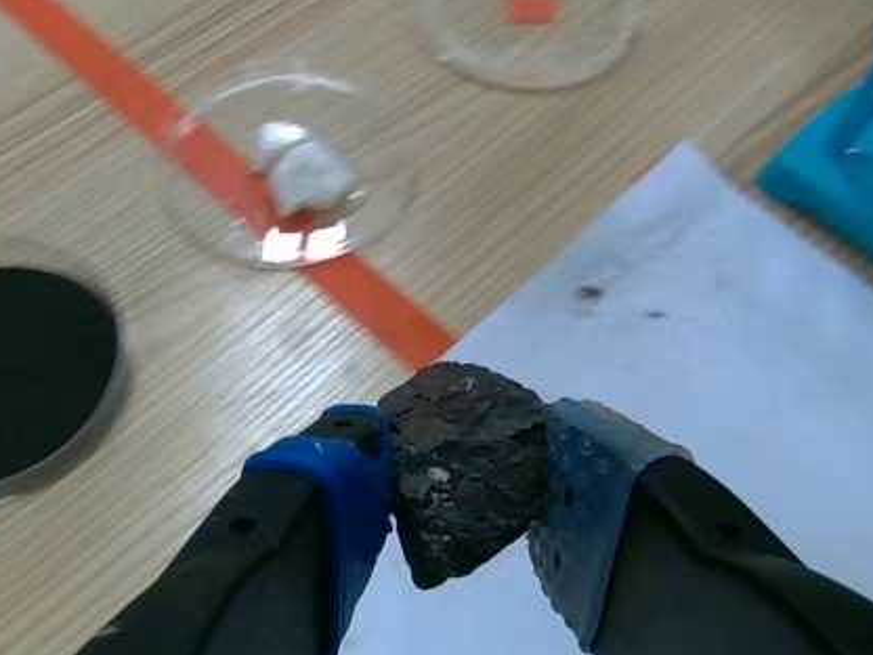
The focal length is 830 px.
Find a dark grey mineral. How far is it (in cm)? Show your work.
Pixel: (471, 431)
Opposite edges: (456, 363), (483, 561)
Apparent size = √((483 − 456)² + (561 − 363)²) = 200 px
Actual size ≈ 3.6 cm
Distance = focal length × actual size ÷ apparent size = 830 × 3.6 ÷ 200 = 14.9 cm
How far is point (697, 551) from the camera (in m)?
0.097
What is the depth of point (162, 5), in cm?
33.3
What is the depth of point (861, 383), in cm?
26.1
